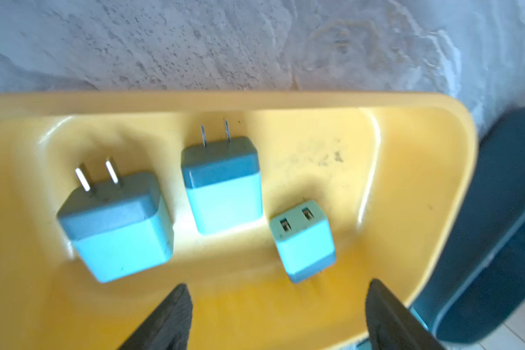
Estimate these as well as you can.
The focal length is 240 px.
### How far to the side of the end effector does the yellow tray at (376, 154) lie?
right 7.8 cm

### From the camera, how far is the blue box at (300, 229)?
16.7 cm

### The yellow tray at (376, 154) — how far ahead of the fingertips along the approach axis?
10.8 cm

### wrist camera vertical offset from the gripper axis to the yellow tray at (376, 154)
up 0.1 cm

### Whether the blue box at (300, 229) is to the gripper's right.
yep

